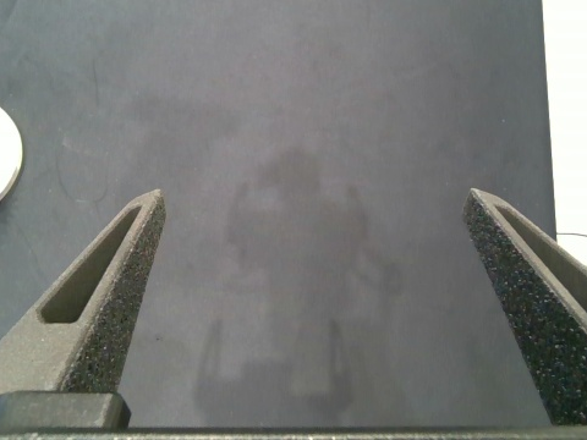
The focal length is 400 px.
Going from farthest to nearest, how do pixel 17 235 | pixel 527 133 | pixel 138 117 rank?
1. pixel 527 133
2. pixel 138 117
3. pixel 17 235

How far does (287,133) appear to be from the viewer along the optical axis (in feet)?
1.320

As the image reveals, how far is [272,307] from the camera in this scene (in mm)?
353

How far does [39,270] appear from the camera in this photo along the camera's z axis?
0.340 metres

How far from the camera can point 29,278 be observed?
0.337m

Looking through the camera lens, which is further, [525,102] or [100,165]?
[525,102]

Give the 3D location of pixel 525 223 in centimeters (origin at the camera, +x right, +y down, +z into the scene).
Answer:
(6.0, 0.1, 10.6)

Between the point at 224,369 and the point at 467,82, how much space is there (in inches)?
15.33

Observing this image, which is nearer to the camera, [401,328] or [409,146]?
[401,328]

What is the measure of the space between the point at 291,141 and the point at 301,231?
94 mm

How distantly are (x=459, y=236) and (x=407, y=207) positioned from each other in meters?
0.056

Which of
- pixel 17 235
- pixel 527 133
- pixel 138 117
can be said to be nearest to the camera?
pixel 17 235

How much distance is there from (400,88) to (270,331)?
0.287 metres

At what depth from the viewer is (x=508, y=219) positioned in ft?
0.357

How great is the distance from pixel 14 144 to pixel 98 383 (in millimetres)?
380

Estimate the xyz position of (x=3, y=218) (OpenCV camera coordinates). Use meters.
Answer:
(-0.265, -0.002, 0.349)

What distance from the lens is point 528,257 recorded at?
0.095 m

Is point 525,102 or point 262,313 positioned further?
point 525,102

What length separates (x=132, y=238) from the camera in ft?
0.326

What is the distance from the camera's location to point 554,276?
89mm

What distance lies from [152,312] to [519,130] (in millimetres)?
414

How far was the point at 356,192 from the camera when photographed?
392 mm

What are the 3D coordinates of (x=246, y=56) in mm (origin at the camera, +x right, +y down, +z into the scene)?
(-51, -175, 423)
